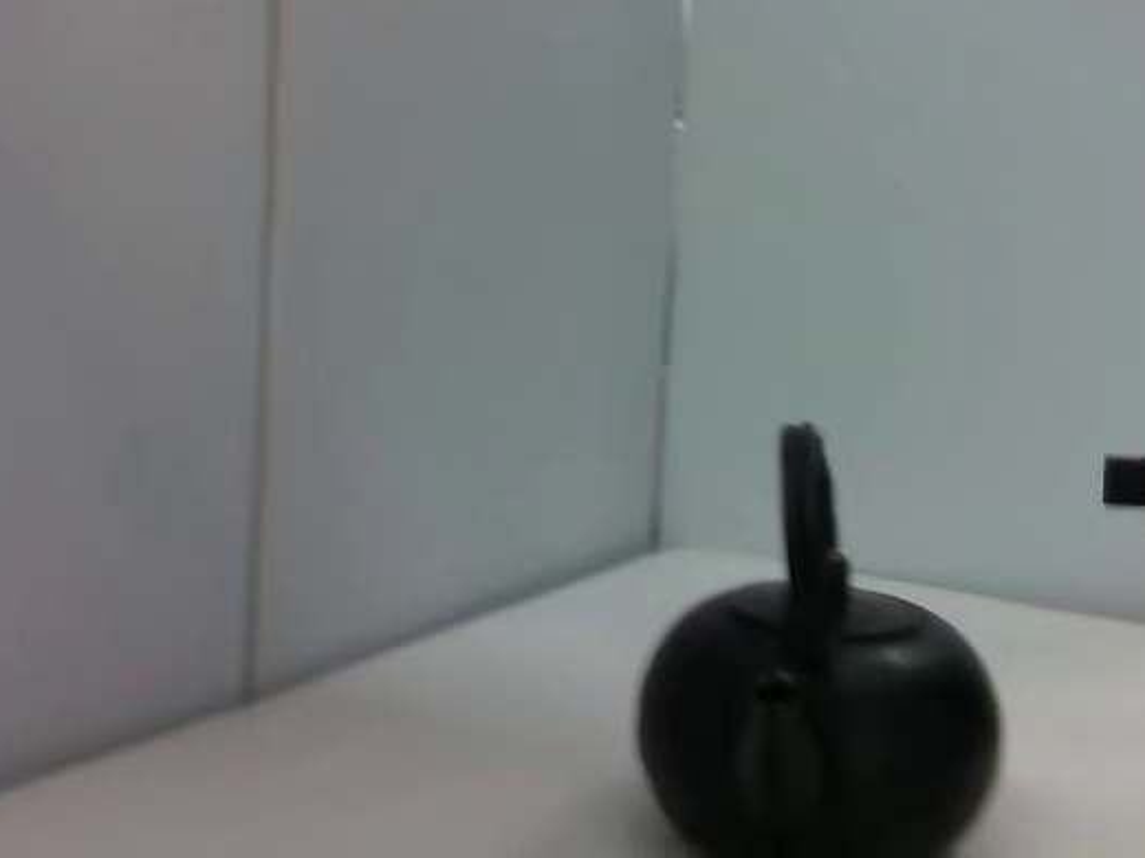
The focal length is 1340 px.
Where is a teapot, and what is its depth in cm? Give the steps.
Location: (822, 733)
Edges: (696, 605), (994, 775)
Span in pixels = sqrt((994 - 696)^2 + (775 - 605)^2) = 343 px
Actual span: about 11.3 cm
Distance = focal length * actual span / span in pixels = 1340 * 11.3 / 343 = 44.1 cm
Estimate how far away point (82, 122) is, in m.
0.515
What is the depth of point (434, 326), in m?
0.716
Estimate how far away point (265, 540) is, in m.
0.619
